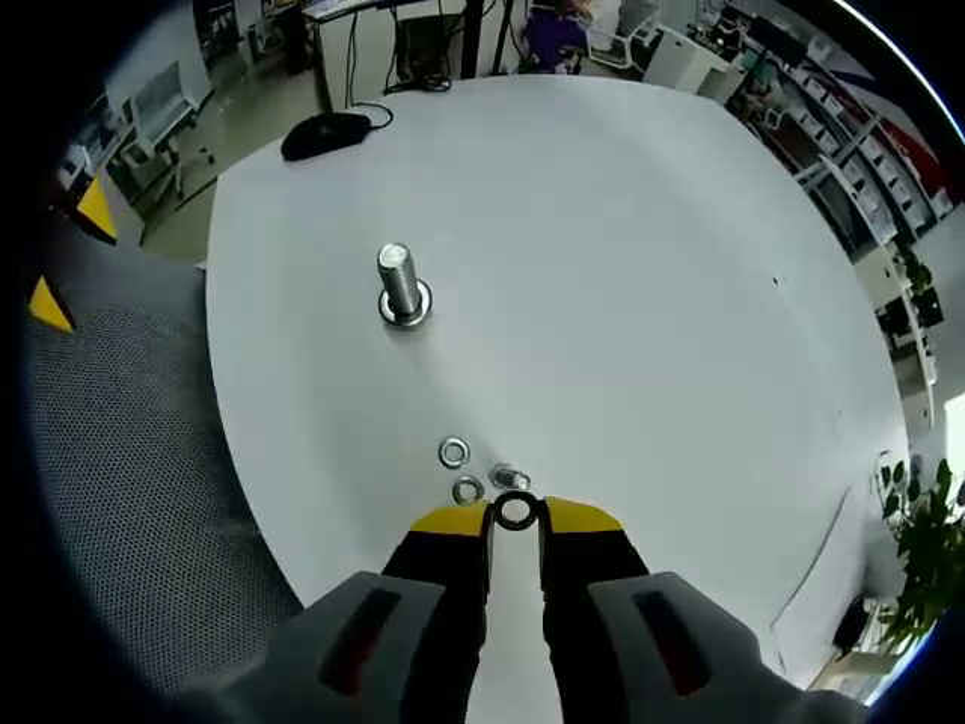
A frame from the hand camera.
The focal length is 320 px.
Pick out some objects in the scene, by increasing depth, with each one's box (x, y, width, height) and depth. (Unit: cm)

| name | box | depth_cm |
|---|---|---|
| silver metal bolt | [377, 244, 54, 83] | 18.4 |
| silver metal bolt | [490, 463, 41, 27] | 18.8 |
| silver metal nut | [439, 436, 31, 35] | 19.1 |
| black computer mouse | [282, 113, 90, 48] | 24.3 |

